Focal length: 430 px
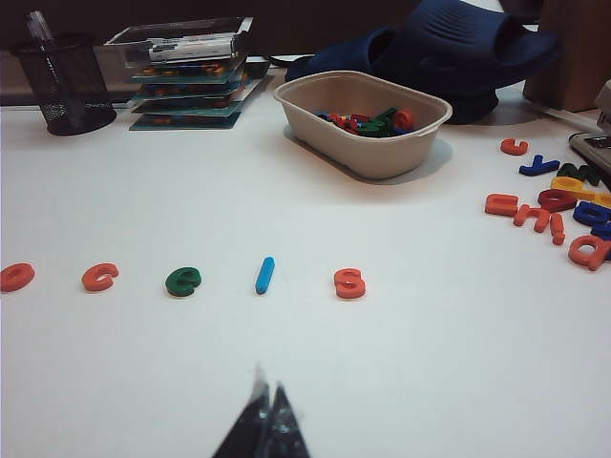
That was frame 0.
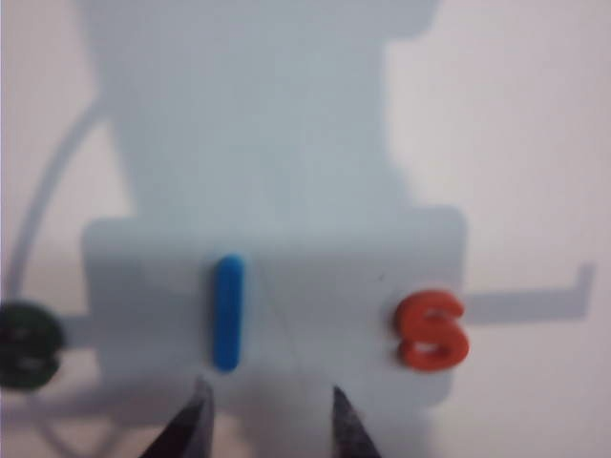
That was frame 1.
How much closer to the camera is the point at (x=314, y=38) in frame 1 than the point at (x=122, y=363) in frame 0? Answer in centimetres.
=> 15 centimetres
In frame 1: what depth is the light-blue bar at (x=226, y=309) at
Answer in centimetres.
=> Around 12 centimetres
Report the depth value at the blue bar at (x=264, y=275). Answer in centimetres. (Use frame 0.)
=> Around 30 centimetres
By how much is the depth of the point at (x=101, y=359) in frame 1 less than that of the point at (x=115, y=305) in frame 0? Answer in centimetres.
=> 17 centimetres
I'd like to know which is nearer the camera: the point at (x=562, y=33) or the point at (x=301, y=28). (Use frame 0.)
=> The point at (x=562, y=33)
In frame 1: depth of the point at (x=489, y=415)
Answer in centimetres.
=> Around 14 centimetres
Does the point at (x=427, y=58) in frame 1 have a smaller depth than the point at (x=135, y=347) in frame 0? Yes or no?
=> Yes
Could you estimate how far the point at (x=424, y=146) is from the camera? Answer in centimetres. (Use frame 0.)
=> Around 38 centimetres
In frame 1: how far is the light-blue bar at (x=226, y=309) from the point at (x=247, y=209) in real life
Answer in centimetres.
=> Around 3 centimetres
